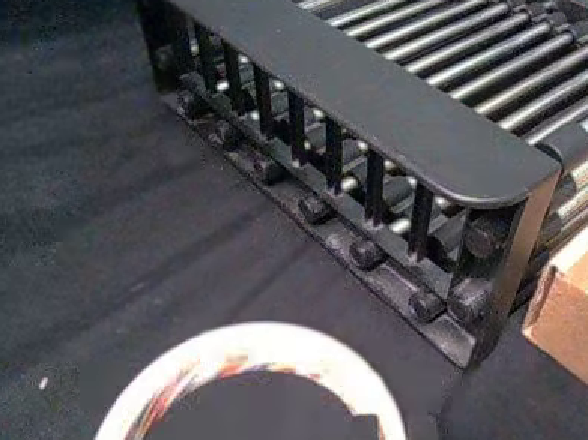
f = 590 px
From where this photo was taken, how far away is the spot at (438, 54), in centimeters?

Its depth is about 32.2 cm.

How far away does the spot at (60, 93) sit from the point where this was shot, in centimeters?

Maybe 33.5 cm.

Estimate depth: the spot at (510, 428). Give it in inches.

7.1 in from the camera.

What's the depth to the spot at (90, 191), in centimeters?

That's 27.6 cm.

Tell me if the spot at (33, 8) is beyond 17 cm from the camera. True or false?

true

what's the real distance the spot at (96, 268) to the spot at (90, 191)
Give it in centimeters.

Looks like 4.8 cm.

